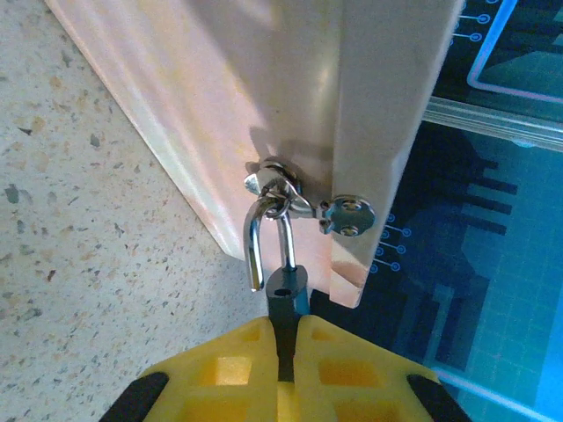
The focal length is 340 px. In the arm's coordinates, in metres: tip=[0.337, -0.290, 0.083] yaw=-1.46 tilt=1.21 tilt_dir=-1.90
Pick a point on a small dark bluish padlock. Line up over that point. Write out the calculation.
Small dark bluish padlock: pixel (286, 291)
Where the gripper would land: (87, 251)
Offset right in the picture ≈ 0.006 m
Offset up in the picture ≈ 0.014 m, after correcting for the viewing angle (in raw pixels, the point is below the landing spot)
Picture right, in the arm's axes = (cos(yaw), sin(yaw)) = (cos(-1.46), sin(-1.46)) = (0.111, -0.994)
Picture up, in the arm's axes = (-sin(yaw), cos(yaw)) = (0.994, 0.111)
Move = offset right × picture right + offset up × picture up = 0.006 × (0.111, -0.994) + 0.014 × (0.994, 0.111) = (0.015, -0.004) m
Goal = tip + move = (0.337, -0.290) + (0.015, -0.004) = (0.352, -0.294) m
Distance to move = √(0.015² + (-0.004)²) = 0.016 m
Lined up before moving (within 0.02 m)? 0.016 < 0.02, so yes
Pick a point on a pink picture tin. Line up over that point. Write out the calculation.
Pink picture tin: pixel (265, 88)
Where the gripper would land: (87, 251)
Offset right in the picture ≈ 0.023 m
Offset up in the picture ≈ 0.058 m
Picture right, in the arm's axes = (cos(yaw), sin(yaw)) = (cos(-1.46), sin(-1.46)) = (0.111, -0.994)
Picture up, in the arm's axes = (-sin(yaw), cos(yaw)) = (0.994, 0.111)
Move = offset right × picture right + offset up × picture up = 0.023 × (0.111, -0.994) + 0.058 × (0.994, 0.111) = (0.060, -0.016) m
Goal = tip + move = (0.337, -0.290) + (0.060, -0.016) = (0.397, -0.306) m
Distance to move = √(0.060² + (-0.016)²) = 0.062 m
Lined up before moving (within 0.02 m)? 0.062 ≥ 0.02, so no
